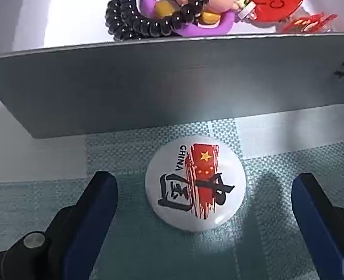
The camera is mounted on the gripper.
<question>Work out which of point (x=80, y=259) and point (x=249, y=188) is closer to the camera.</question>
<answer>point (x=80, y=259)</answer>
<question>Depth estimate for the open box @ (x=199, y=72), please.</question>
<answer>3.9 inches</answer>
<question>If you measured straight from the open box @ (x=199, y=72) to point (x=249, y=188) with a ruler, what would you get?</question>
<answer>2.4 inches</answer>
